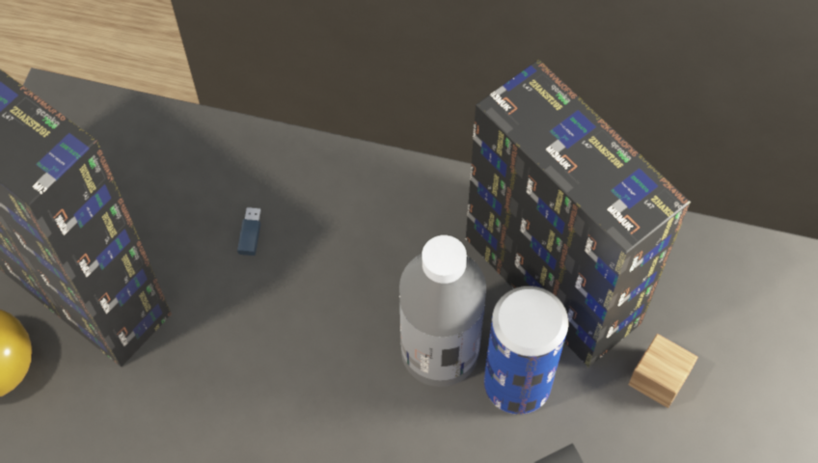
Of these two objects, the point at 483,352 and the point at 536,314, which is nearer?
the point at 536,314

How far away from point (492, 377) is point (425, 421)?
0.242 ft

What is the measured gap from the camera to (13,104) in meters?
0.819

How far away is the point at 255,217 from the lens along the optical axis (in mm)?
1087

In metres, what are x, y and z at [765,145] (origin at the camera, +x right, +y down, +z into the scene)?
(0.408, -0.099, 1.476)

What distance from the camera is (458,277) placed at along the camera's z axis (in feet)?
2.915

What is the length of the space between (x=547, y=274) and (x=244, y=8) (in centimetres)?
66.3

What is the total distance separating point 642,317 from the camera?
3.395ft

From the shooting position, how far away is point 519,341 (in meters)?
0.898

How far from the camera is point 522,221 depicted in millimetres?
958

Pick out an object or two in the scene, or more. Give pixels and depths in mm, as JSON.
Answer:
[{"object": "bottle", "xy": [441, 313], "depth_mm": 909}, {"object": "box", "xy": [569, 207], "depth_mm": 874}]

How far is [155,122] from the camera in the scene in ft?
3.733

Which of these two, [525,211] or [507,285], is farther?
[507,285]

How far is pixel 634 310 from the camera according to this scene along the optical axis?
99.1 centimetres

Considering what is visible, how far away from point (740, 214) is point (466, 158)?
35.4 cm

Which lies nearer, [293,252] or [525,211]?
[525,211]

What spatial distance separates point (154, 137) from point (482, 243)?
0.307m

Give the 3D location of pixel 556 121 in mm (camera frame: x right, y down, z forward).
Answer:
(101, -76, 890)
